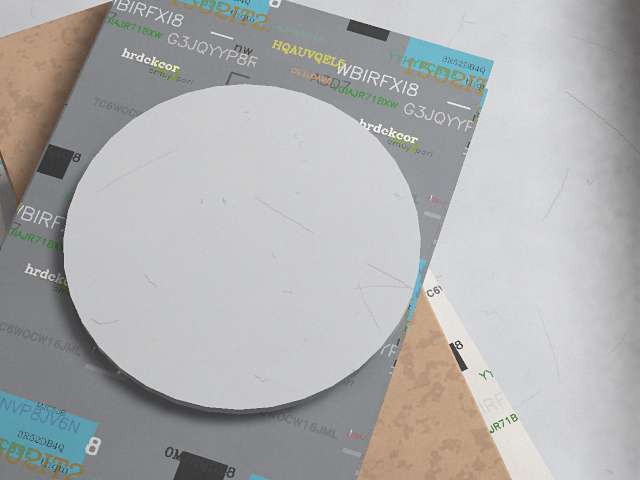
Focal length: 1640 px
### The spot at pixel column 118, row 54 nearer to the lens than the spot at pixel column 2, row 223?
(A) Yes
(B) No
A

### Please estimate how far the spot at pixel column 563, row 292 lies from the coaster near column 242, row 249.
(A) 91 millimeters
(B) 699 millimeters
(C) 179 millimeters
(D) 354 millimeters
C

### How far is the coaster near column 242, row 249 from where the picture was taken?
(A) 159 millimeters
(B) 463 millimeters
(C) 93 millimeters
(D) 272 millimeters
B

